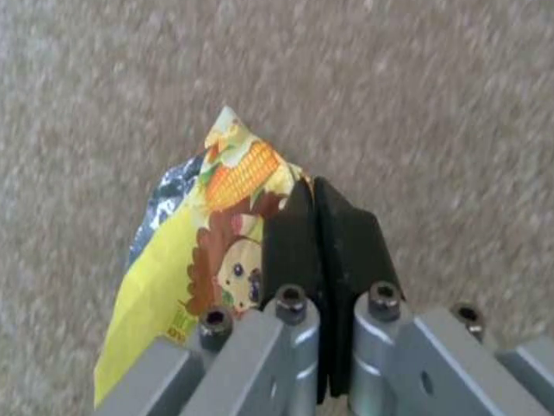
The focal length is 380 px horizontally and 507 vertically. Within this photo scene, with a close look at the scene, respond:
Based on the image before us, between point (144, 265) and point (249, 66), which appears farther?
point (249, 66)

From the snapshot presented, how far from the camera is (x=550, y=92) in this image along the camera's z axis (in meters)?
0.149

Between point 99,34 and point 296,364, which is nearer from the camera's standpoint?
point 296,364

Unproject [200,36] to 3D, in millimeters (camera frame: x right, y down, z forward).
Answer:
(-37, -63, 183)

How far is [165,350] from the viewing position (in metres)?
0.080

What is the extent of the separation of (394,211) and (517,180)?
49mm

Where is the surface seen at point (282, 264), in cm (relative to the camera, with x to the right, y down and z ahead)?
(0.2, 1.2, 10.7)

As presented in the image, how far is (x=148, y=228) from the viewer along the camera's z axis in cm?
15.2

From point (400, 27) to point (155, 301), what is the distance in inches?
5.25

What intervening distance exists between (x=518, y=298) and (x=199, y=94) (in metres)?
0.150

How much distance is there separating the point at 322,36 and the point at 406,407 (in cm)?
12.6

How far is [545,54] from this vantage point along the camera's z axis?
15.1cm

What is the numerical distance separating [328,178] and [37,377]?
154mm

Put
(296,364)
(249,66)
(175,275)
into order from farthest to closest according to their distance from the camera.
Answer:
(249,66)
(175,275)
(296,364)

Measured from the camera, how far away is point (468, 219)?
150 millimetres

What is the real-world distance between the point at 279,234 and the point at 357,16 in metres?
0.094

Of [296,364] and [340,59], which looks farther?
[340,59]

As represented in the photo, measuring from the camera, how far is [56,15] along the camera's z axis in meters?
0.201

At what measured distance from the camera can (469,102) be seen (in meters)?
0.155

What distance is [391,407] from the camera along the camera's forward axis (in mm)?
93

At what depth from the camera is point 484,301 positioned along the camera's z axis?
145mm

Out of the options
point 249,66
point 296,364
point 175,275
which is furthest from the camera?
point 249,66

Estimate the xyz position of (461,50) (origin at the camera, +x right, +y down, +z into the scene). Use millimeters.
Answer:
(78, -50, 158)
